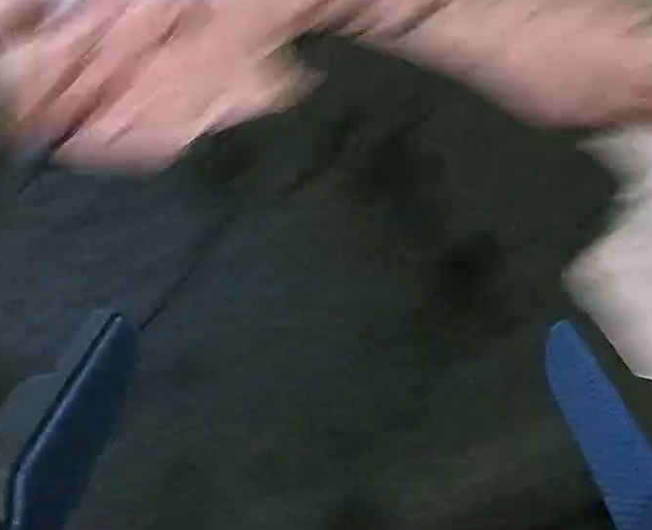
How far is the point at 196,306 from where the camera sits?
0.370 metres

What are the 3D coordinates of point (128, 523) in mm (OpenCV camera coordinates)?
(-79, 107, 218)

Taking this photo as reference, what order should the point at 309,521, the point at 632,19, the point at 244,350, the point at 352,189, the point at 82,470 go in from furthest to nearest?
the point at 632,19 > the point at 352,189 > the point at 244,350 > the point at 309,521 > the point at 82,470

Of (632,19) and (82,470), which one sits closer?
(82,470)

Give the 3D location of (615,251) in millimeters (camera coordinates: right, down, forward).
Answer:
(203, -3, 388)

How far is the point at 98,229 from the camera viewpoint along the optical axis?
47.9 cm

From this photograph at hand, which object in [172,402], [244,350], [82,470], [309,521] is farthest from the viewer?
[244,350]

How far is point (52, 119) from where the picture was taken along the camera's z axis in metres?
0.793

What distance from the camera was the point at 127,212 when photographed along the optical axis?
1.652 ft

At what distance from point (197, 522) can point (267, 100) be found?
1.653 feet

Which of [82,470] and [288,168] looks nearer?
[82,470]

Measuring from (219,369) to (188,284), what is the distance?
10.2 cm

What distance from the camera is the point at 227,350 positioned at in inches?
12.81

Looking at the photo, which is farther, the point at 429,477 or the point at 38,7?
the point at 38,7

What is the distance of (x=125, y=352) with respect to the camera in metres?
0.112

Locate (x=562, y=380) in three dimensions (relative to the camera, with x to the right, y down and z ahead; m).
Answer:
(0.045, 0.023, 0.108)

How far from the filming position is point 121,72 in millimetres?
787

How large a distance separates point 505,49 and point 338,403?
1.516ft

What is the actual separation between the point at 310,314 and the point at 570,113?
0.386 metres

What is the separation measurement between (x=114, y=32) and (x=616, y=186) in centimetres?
71.1

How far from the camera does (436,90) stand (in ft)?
1.714

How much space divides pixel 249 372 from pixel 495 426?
12.5 cm

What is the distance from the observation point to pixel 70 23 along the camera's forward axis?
788 millimetres
